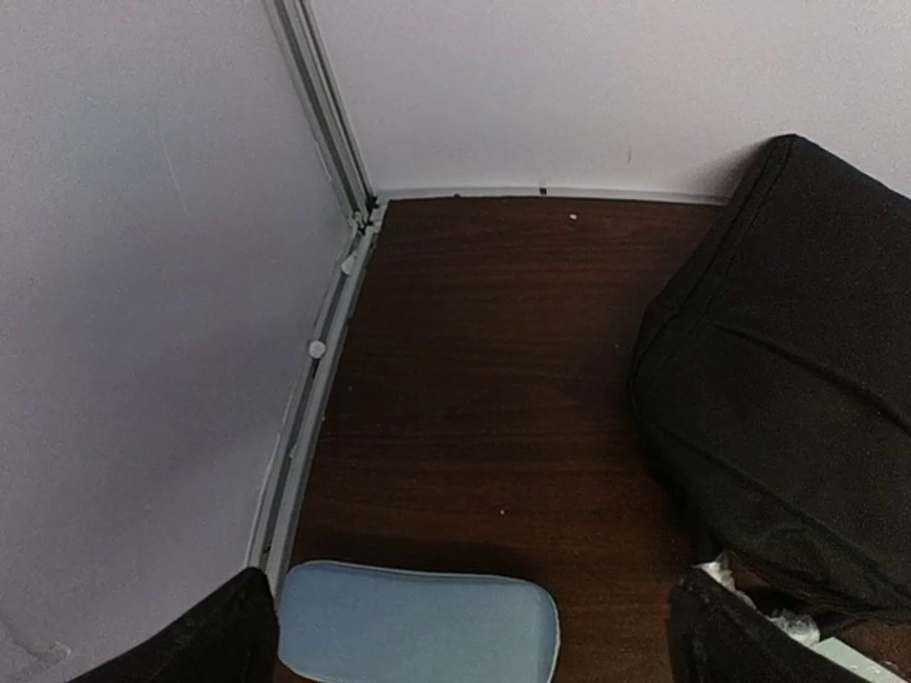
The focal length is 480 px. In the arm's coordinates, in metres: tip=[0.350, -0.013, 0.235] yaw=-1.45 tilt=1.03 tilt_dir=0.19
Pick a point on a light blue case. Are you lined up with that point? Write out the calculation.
Light blue case: at (414, 626)
Where the gripper would land, going straight down: (508, 630)
Offset right in the picture: about -0.054 m
Offset up in the picture: about 0.002 m
Picture right, in the arm's axes = (cos(yaw), sin(yaw)) = (cos(-1.45), sin(-1.45)) = (0.121, -0.993)
Picture up, in the arm's axes = (-sin(yaw), cos(yaw)) = (0.993, 0.121)
Move = offset right * picture right + offset up * picture up = -0.054 * (0.121, -0.993) + 0.002 * (0.993, 0.121) = (-0.005, 0.054) m
Goal = tip + move = (0.350, -0.013) + (-0.005, 0.054) = (0.345, 0.041) m
Distance to move = sqrt((-0.005)^2 + 0.054^2) = 0.054 m
Lined up (within 0.02 m)? 0.054 >= 0.02, so no
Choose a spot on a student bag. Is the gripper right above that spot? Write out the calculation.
Student bag: at (797, 386)
Where the gripper would land, going straight down: (508, 630)
Offset right in the picture: about 0.201 m
Offset up in the picture: about 0.127 m
Picture right, in the arm's axes = (cos(yaw), sin(yaw)) = (cos(-1.45), sin(-1.45)) = (0.121, -0.993)
Picture up, in the arm's axes = (-sin(yaw), cos(yaw)) = (0.993, 0.121)
Move = offset right * picture right + offset up * picture up = 0.201 * (0.121, -0.993) + 0.127 * (0.993, 0.121) = (0.150, -0.184) m
Goal = tip + move = (0.350, -0.013) + (0.150, -0.184) = (0.500, -0.197) m
Distance to move = sqrt(0.150^2 + (-0.184)^2) = 0.237 m
Lined up (within 0.02 m)? 0.237 >= 0.02, so no
